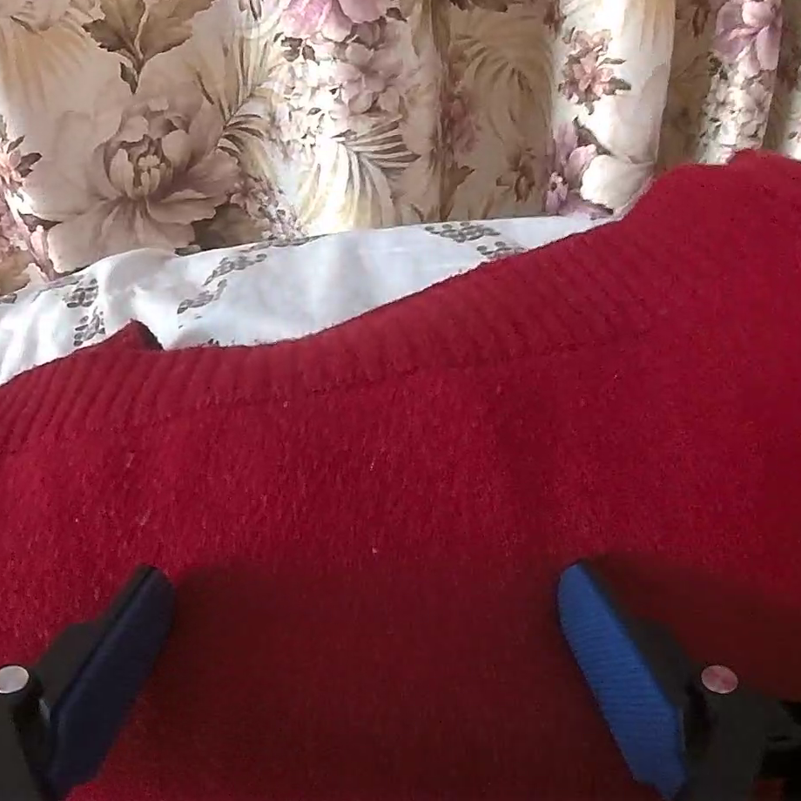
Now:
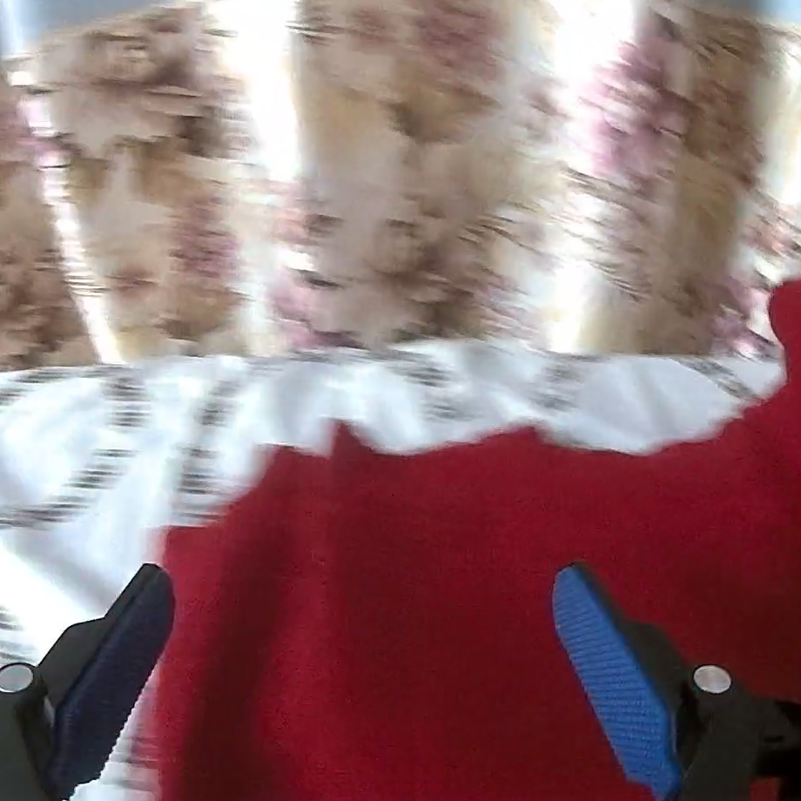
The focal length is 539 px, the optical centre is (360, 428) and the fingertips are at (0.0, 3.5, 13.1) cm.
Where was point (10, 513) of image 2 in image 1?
out of view
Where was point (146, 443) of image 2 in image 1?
out of view
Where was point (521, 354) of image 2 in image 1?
[214, 254]
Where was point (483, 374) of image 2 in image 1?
[132, 282]
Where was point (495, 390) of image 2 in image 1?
[136, 296]
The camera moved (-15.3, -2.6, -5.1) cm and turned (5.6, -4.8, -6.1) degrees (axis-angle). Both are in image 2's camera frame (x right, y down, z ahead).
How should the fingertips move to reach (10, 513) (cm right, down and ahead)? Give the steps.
Same point in image 1: out of view, so can't triangulate
Depth: about 25.6 cm
Right of the camera: about -19.9 cm
Down from the camera: about 4.8 cm
From the fingertips = (right, down, depth) - fingertips = (-19.9, 4.8, 25.6) - (0.0, 3.5, 13.1) = (-19.9, 1.3, 12.5) cm
Would closing now pinch that exact spot? no
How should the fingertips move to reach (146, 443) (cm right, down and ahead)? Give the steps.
Same point in image 1: out of view, so can't triangulate
Depth: about 29.6 cm
Right of the camera: about -12.4 cm
Down from the camera: about 0.9 cm
From the fingertips = (right, down, depth) - fingertips = (-12.4, 0.9, 29.6) - (0.0, 3.5, 13.1) = (-12.4, -2.6, 16.5) cm
Would closing now pinch that exact spot? no
